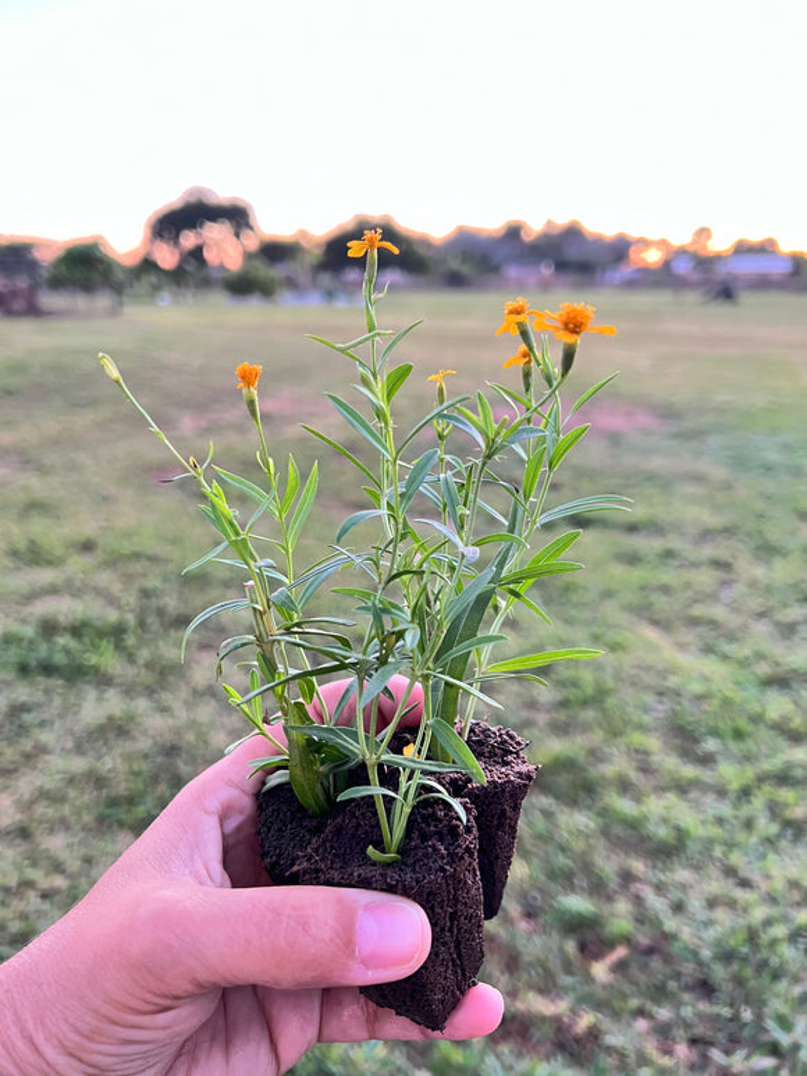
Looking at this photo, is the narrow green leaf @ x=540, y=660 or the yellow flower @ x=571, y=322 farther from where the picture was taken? the narrow green leaf
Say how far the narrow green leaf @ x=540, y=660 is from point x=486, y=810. 4.6 cm
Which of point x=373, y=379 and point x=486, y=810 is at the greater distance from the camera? point x=486, y=810
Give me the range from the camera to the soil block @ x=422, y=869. 22.7 cm
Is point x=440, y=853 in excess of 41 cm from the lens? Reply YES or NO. NO
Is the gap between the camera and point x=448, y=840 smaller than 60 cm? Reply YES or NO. YES
